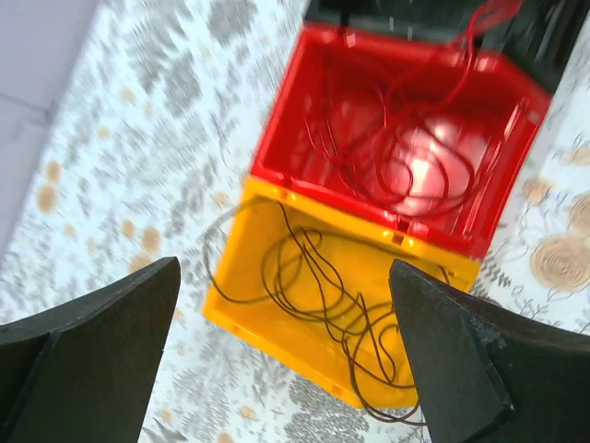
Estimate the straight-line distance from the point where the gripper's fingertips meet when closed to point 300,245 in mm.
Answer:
190

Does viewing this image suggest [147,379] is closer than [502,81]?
Yes

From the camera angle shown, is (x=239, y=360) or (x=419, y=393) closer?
(x=419, y=393)

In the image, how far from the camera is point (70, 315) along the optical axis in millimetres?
86

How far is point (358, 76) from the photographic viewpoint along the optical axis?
0.292 metres

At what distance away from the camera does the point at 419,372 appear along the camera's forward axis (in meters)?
0.117

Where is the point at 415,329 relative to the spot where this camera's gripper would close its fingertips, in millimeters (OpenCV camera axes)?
(44, 17, -29)

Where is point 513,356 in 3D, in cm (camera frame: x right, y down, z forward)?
(4.4, 2.5, 6.9)

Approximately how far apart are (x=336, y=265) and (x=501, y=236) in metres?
0.134

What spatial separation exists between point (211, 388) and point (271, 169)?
248 millimetres

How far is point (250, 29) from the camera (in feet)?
1.239

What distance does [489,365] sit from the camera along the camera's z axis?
7.7 cm

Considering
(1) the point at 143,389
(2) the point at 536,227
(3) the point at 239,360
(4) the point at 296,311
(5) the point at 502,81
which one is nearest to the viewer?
(1) the point at 143,389

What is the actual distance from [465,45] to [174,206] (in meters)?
0.316

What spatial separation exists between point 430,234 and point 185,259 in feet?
0.878

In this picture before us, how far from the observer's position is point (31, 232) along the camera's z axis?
20.15 inches

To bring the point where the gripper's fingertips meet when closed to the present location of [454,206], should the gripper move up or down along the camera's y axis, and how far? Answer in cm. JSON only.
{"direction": "up", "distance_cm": 3.1}

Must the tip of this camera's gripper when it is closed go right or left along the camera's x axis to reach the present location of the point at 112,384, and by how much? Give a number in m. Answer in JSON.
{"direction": "left", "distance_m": 0.045}

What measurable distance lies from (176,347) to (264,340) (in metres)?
0.176

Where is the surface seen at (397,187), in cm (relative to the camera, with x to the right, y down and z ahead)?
(9.4, -3.2, 31.0)

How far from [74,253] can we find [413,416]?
0.443 m

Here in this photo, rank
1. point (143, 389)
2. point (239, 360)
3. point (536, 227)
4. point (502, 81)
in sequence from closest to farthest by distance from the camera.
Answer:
point (143, 389) < point (502, 81) < point (536, 227) < point (239, 360)

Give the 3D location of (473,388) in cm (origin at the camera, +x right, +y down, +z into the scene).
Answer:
(4.3, 3.8, 8.4)

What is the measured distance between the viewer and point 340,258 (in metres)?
0.325

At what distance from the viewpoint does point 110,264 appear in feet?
1.466

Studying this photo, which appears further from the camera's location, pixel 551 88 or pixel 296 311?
pixel 296 311

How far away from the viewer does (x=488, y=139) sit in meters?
0.283
